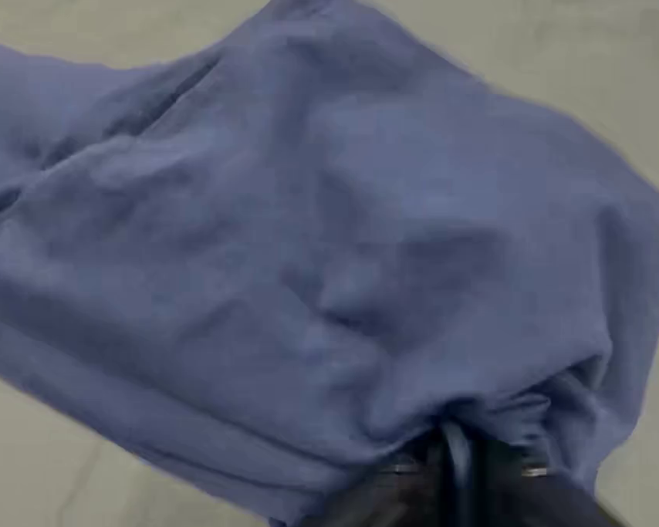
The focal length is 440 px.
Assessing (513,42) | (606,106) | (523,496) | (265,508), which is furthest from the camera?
(513,42)

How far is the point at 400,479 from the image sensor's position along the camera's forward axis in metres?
0.084

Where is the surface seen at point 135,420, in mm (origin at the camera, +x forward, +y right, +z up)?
(113, -56, -42)

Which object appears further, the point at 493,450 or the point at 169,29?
the point at 169,29

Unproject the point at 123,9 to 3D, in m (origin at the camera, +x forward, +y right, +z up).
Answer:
(0.242, -0.145, 0.155)

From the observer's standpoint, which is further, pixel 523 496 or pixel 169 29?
pixel 169 29

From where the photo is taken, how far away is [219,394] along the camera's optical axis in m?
0.111

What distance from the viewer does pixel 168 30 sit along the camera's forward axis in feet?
0.734

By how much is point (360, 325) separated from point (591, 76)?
205 millimetres

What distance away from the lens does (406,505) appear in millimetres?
75

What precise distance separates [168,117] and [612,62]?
0.252 meters

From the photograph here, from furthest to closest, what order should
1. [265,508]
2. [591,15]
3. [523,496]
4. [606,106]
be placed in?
[591,15]
[606,106]
[265,508]
[523,496]

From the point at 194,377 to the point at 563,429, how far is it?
0.097 meters

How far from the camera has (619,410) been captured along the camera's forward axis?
106 millimetres

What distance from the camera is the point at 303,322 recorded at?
4.72 inches

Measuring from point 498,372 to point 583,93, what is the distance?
0.180 m

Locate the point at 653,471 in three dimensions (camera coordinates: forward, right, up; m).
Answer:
(0.100, 0.094, -0.068)

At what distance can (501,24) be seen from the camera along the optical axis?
230mm

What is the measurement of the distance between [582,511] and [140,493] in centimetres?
11.1

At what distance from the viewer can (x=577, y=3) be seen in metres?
0.257

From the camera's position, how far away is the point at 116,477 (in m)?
0.112

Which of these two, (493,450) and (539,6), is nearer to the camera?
(493,450)

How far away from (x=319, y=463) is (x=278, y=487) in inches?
0.52
